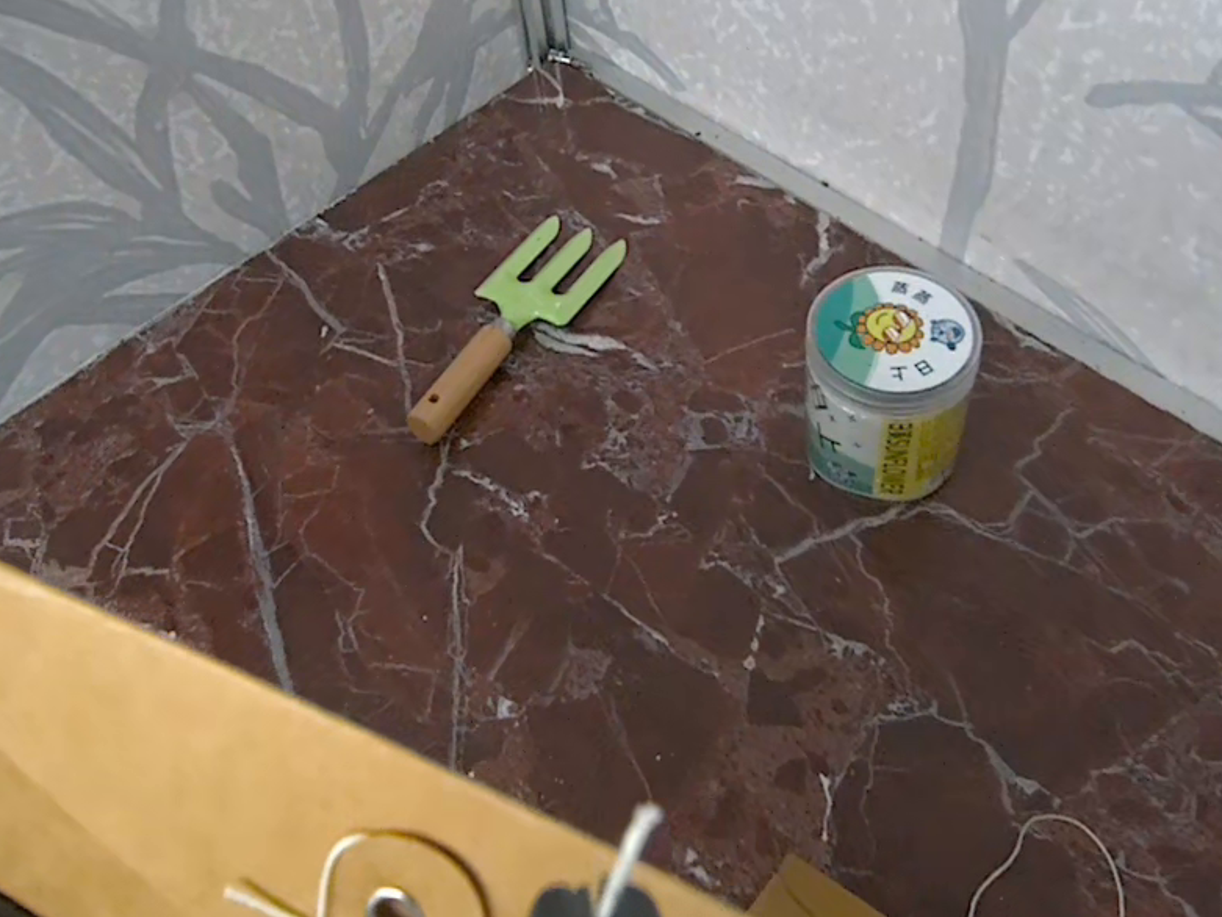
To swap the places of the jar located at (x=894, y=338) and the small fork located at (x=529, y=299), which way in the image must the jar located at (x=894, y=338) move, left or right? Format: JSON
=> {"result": "left"}
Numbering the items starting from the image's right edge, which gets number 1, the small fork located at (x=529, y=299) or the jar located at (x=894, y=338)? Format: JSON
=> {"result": "the jar"}
